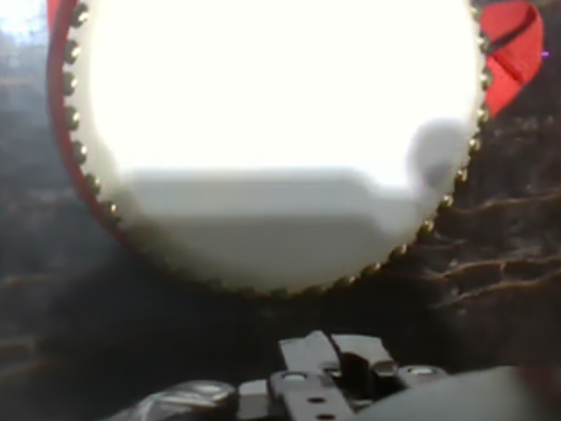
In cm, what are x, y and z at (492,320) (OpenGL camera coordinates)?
(11.6, -6.0, -46.6)

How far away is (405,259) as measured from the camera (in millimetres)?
449

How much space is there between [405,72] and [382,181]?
0.139ft

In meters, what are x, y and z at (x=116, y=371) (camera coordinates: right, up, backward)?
(-0.087, -0.086, -0.425)

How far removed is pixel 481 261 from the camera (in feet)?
1.501

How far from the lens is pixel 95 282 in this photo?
1.359 ft

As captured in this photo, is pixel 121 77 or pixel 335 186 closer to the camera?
pixel 121 77

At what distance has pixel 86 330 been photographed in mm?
418

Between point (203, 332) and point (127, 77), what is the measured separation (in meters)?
0.182

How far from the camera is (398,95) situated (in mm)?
313

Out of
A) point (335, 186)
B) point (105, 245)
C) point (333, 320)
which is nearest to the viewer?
point (335, 186)

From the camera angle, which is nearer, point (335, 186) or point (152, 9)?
point (152, 9)

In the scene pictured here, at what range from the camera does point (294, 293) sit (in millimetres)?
325

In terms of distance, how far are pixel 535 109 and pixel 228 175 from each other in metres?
0.214

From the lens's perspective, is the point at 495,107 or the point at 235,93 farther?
the point at 495,107

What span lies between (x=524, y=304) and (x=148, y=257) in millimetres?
244

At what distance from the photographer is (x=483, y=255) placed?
457 millimetres

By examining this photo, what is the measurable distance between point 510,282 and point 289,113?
0.703 feet

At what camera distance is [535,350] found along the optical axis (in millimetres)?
474

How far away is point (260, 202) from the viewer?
0.309 meters

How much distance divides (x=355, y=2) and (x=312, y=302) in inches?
7.43

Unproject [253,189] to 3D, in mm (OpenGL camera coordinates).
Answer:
(-10, 8, -307)

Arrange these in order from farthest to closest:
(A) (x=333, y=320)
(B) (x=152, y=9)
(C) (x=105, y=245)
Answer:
(A) (x=333, y=320)
(C) (x=105, y=245)
(B) (x=152, y=9)
